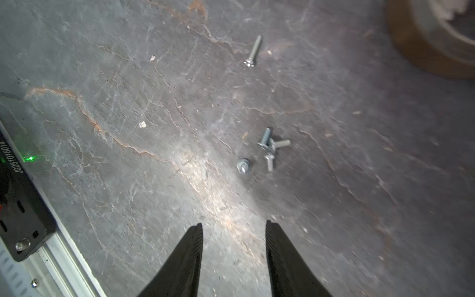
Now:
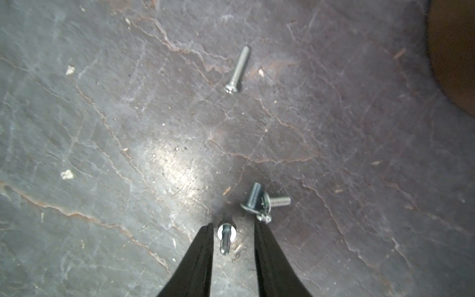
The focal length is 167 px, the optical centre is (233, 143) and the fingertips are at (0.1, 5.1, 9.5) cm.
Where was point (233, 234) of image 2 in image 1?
[248, 168]
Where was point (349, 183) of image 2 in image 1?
[336, 129]
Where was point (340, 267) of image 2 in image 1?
[333, 200]
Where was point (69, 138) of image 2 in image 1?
[147, 100]
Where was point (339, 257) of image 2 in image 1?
[332, 191]
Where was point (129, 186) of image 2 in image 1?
[180, 132]
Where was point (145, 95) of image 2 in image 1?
[195, 71]
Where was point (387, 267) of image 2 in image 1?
[374, 202]
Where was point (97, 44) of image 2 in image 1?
[169, 41]
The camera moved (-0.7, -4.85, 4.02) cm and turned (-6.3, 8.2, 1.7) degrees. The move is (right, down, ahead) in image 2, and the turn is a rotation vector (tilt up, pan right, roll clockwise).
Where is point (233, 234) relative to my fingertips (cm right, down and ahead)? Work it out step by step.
In image 1: (248, 168)
Lens distortion: small
With the camera's turn undone = (248, 168) rotated by (6.3, -8.2, -1.7) degrees = (224, 149)
Disparity in y = 149 − 234 = -85 px
Pixels from centre = 149 − 143 = 6 px
Depth = (focal length × move down − pixels from centre × move ahead) ÷ disparity = (167 × (-4.85) − 6 × 4.02) ÷ (-85) = (-809.95 − 24.12) ÷ (-85) = -834.07 ÷ (-85) = 9.8 cm
Right of the camera ≈ 0.0 cm
Down from the camera ≈ 5.0 cm
Offset = (right, down, depth) − fingertips = (0.0, 5.0, 9.8) − (0.1, 5.1, 9.5) = (-0.1, -0.1, 0.3) cm
Between the fingers? yes
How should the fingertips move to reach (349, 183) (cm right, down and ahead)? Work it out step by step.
In image 1: (336, 129)
Lens distortion: small
With the camera's turn undone = (336, 129) rotated by (6.3, -8.2, -1.7) degrees = (306, 109)
Disparity in y = 109 − 183 = -74 px
Pixels from centre = 109 − 143 = -34 px
Depth = (focal length × move down − pixels from centre × move ahead) ÷ disparity = (167 × (-4.85) − (-34) × 4.02) ÷ (-74) = (-809.95 − (-136.68)) ÷ (-74) = -673.27 ÷ (-74) = 9.1 cm
Right of the camera ≈ 6.3 cm
Down from the camera ≈ 2.0 cm
Offset = (right, down, depth) − fingertips = (6.3, 2.0, 9.1) − (0.1, 5.1, 9.5) = (6.2, -3.1, -0.4) cm
Between the fingers? no
